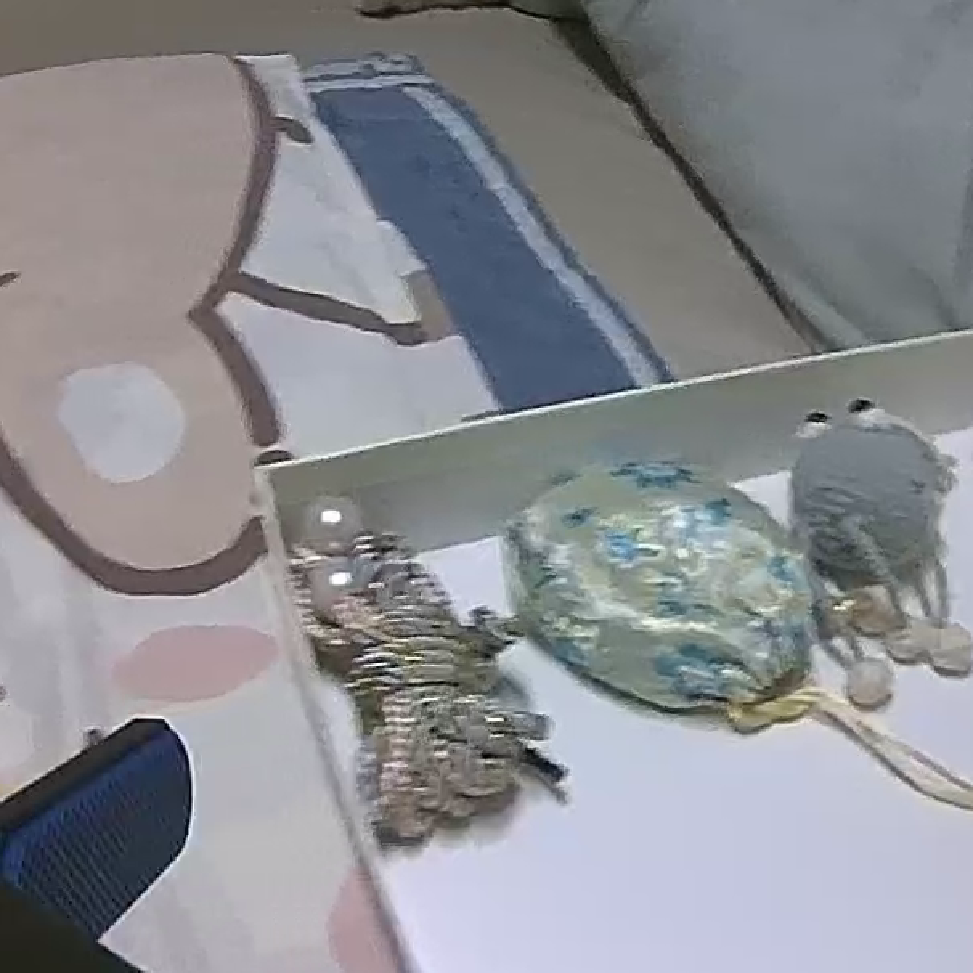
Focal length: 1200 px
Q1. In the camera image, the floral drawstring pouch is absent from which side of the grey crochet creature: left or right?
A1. Right

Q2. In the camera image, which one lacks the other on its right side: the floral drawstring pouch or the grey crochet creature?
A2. The grey crochet creature

